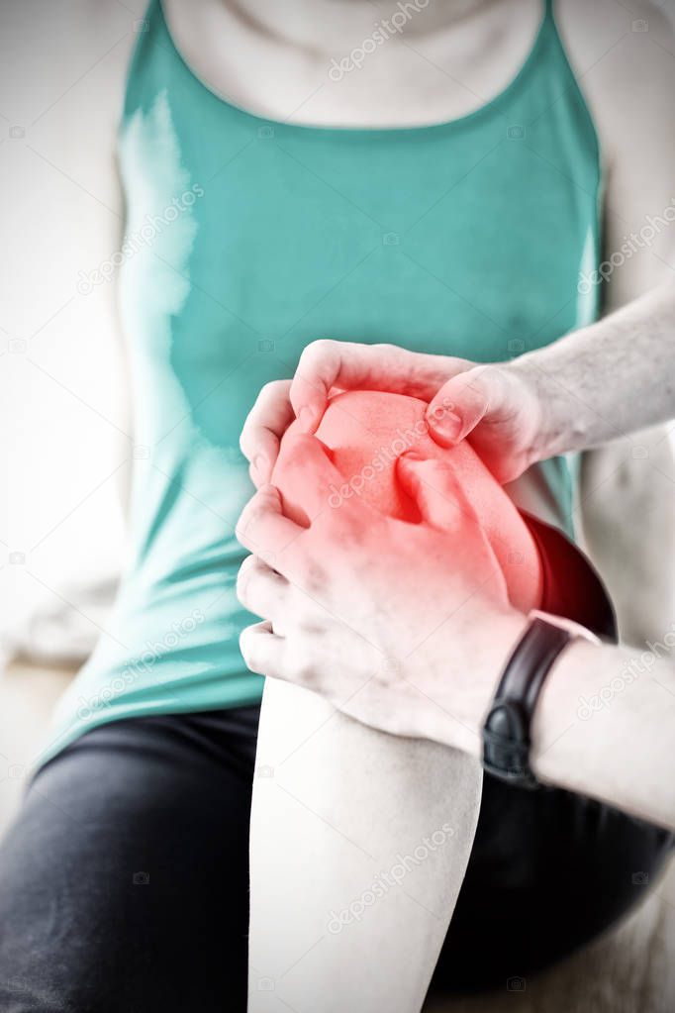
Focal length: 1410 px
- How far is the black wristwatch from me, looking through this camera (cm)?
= 54.5
